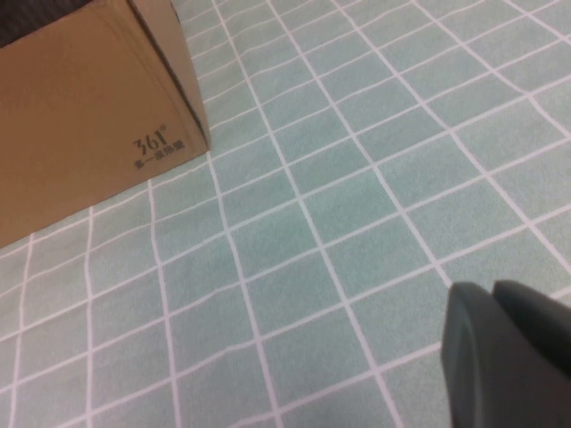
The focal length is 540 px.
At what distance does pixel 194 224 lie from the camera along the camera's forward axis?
32.3 cm

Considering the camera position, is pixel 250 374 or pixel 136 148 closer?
pixel 250 374

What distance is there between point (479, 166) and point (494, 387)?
0.203 m

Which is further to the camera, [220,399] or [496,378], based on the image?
[220,399]

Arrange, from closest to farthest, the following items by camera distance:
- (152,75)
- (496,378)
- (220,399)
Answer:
(496,378)
(220,399)
(152,75)

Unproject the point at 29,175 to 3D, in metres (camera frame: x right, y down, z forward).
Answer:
(-0.163, -0.032, 0.352)

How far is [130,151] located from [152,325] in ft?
0.421

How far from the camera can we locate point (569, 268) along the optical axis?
21.3 centimetres

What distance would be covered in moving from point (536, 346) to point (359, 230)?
0.572 feet

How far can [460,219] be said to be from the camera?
0.247 meters

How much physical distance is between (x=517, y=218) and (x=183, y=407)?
0.168m

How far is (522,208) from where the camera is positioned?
23.9 centimetres

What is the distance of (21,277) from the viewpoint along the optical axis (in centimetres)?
35.8

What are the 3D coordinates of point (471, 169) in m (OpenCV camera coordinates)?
(0.092, -0.027, 0.265)

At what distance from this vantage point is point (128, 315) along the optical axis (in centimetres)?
29.8

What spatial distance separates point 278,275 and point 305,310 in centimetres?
2.8

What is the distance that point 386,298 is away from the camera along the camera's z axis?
9.22 inches

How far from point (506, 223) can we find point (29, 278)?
0.288 metres

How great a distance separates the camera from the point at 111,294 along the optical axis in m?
0.314

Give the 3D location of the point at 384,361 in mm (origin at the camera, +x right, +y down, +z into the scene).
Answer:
(40, 54, 215)

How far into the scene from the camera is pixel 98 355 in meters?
0.287

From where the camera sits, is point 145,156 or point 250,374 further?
point 145,156

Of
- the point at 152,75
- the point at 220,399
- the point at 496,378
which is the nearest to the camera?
the point at 496,378
